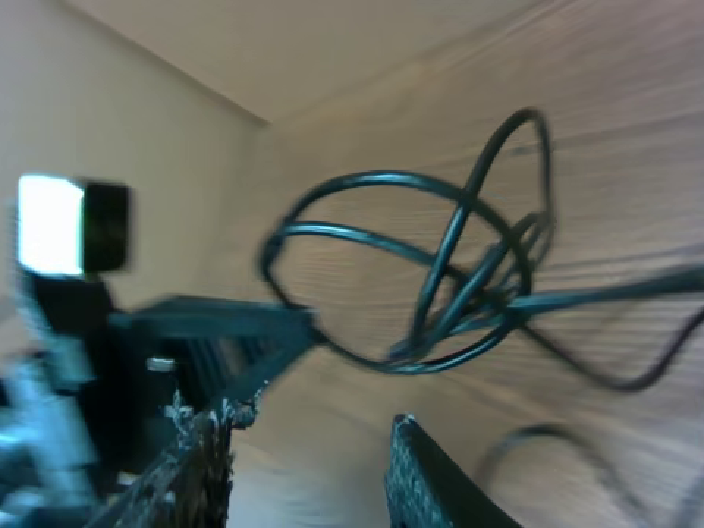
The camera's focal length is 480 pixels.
Query: Estimate the camera's range to the spot at pixel [82, 299]. In centimetres, please. Round it.
Result: 19 cm
Query: Which one is less deep in the scene, the spot at pixel [40, 110] or the spot at pixel [335, 316]?
Result: The spot at pixel [335, 316]
Query: Measure how far the spot at pixel [75, 59] and the spot at pixel [330, 464] are from each other. In centimetres, please. Round it.
Result: 81 cm
Query: Not the pixel distance, the real one: how far is the spot at pixel [82, 299] from the spot at pixel [11, 433] in centimetres? Round it.
Result: 7 cm
Query: Find the difference in distance from the camera, the spot at pixel [330, 464] versus the spot at pixel [11, 433]. In centimetres, please. Round it.
Result: 30 cm
Query: What's the distance to the spot at pixel [75, 59] from the camera position in centimetres? Round it.
Result: 81 cm
